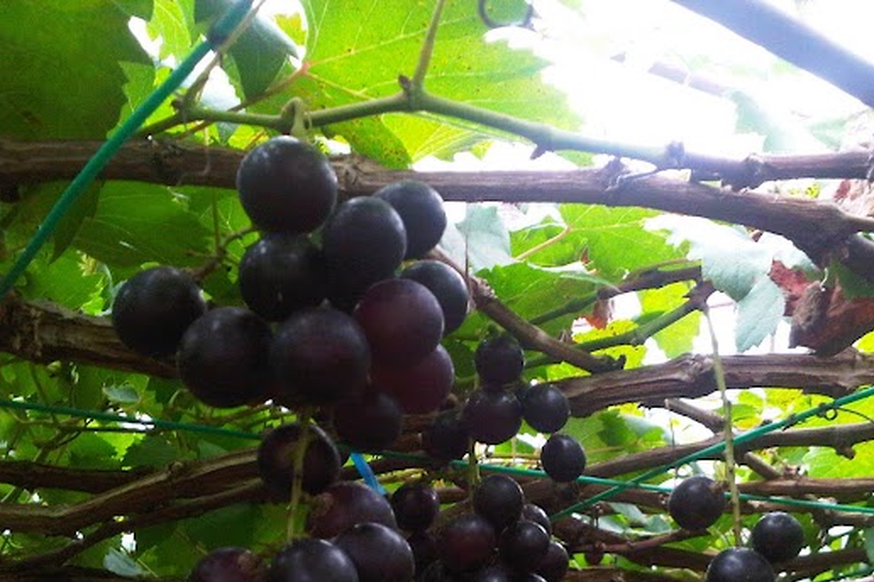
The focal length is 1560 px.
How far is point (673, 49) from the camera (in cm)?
63.6
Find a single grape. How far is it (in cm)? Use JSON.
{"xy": [287, 185], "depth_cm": 38.8}
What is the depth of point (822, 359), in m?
0.62
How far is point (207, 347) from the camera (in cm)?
39.2
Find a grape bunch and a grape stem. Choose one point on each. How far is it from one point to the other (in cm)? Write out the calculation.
Grape bunch: at (312, 301), depth ≈ 39.2 cm
Grape stem: at (727, 427), depth ≈ 56.9 cm
Difference across the image ≈ 13.3 cm
Depth difference = 56.9 − 39.2 = 17.7 cm
Straight-line distance = √(difference across the image² + depth difference²) = √(13.3² + 17.7²) = 22.1 cm
